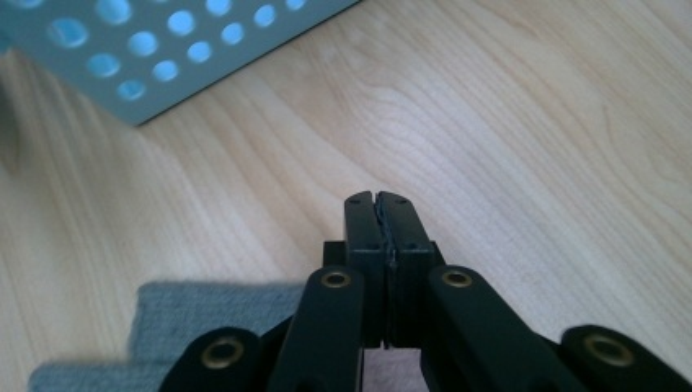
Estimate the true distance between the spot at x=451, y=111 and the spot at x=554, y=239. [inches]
2.6 in
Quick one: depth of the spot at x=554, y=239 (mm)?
The camera is 137 mm from the spot at x=554, y=239.
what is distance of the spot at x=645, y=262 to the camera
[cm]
Around 13.4 cm.
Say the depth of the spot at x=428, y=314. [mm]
The camera is 72 mm from the spot at x=428, y=314.
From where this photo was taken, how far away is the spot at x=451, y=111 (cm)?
Somewhere near 15.4 cm.
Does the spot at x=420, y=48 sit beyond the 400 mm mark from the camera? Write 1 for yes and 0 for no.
0
